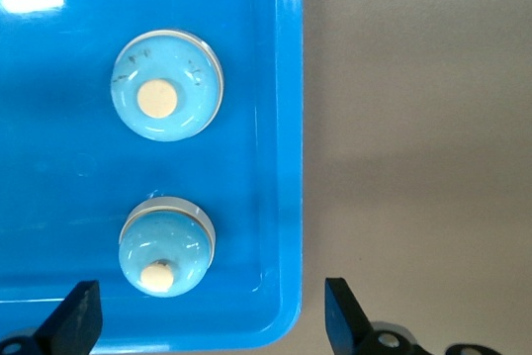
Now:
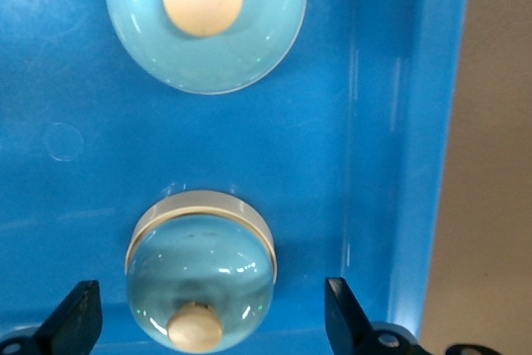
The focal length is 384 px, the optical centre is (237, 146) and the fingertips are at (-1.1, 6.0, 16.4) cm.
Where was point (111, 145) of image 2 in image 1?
[113, 167]
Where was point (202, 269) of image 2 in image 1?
[163, 242]
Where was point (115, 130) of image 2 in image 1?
[116, 158]
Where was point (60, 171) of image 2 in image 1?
[82, 183]
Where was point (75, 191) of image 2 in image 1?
[90, 196]
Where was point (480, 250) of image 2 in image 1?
[353, 243]
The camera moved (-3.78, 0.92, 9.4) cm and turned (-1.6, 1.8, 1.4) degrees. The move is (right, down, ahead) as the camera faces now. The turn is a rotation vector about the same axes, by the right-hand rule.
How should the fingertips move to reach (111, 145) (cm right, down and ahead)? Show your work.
Same point in image 1: (113, 167)
Lens distortion: small
Without the rotation = (113, 167) rotated by (1.6, -1.8, -1.4) degrees = (100, 160)
Shift in y = 160 - 145 = 15 px
Pixels from centre = 160 - 146 = 14 px
Depth = (focal length * move down - pixels from centre * move ahead) / shift = (384 * 0.92 - 14 * 9.4) / 15 = (353.28 - 131.6) / 15 = 221.68 / 15 = 14.8 cm
Right of the camera = (x - centre x) * depth / focal length = (111 - 237) * 14.8 / 384 = -4.9 cm
Down from the camera = (y - centre y) * depth / focal length = (145 - 146) * 14.8 / 384 = 0.0 cm
Offset = (right, down, depth) - fingertips = (-4.9, 0.0, 14.8) - (-1.1, 6.0, 16.4) = (-3.8, -6.0, -1.6) cm
If I closed now, would that point be between the fingertips? no
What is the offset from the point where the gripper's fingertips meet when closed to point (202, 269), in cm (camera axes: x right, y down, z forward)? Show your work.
Same point in image 1: (163, 242)
Lens distortion: small
Without the rotation = (163, 242) rotated by (1.6, -1.8, -1.4) degrees = (153, 233)
Shift in x = 153 - 202 = -49 px
Pixels from centre = 153 - 237 = -84 px
Depth = (focal length * move right - pixels from centre * move ahead) / shift = (384 * (-3.78) - (-84) * 9.4) / (-49) = (-1451.52 - (-789.6)) / (-49) = -661.92 / (-49) = 13.5 cm
Right of the camera = (x - centre x) * depth / focal length = (202 - 237) * 13.5 / 384 = -1.2 cm
Down from the camera = (y - centre y) * depth / focal length = (269 - 146) * 13.5 / 384 = 4.3 cm
Offset = (right, down, depth) - fingertips = (-1.2, 4.3, 13.5) - (-1.1, 6.0, 16.4) = (-0.1, -1.7, -2.9) cm
If I closed now, would that point be between the fingertips? no
